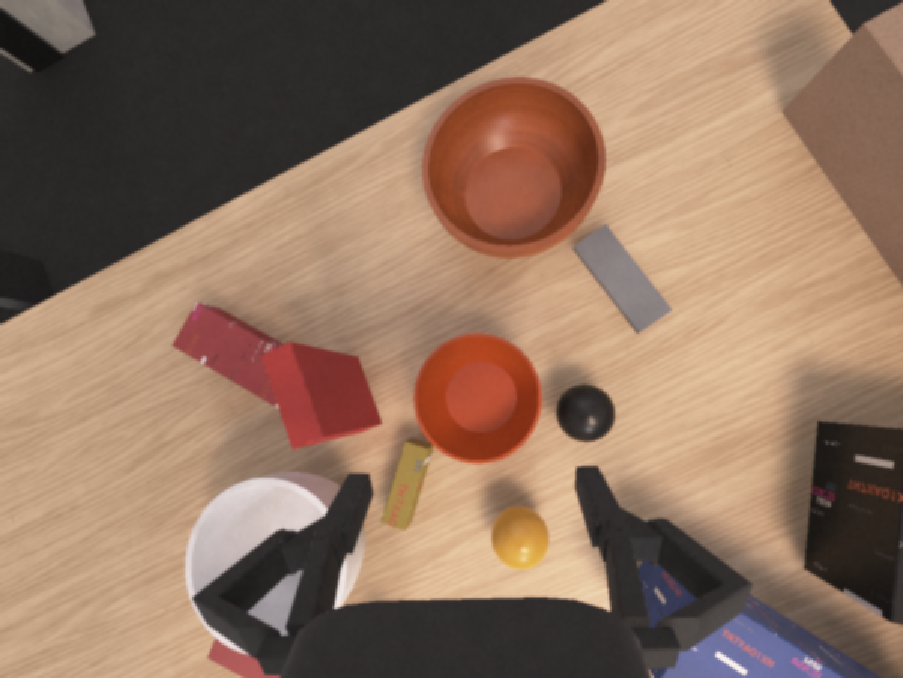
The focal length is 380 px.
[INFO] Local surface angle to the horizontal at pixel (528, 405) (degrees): 62°
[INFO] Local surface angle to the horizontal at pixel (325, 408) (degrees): 90°
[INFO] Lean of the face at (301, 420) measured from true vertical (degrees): 90°
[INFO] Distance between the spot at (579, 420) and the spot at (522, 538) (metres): 0.084 metres
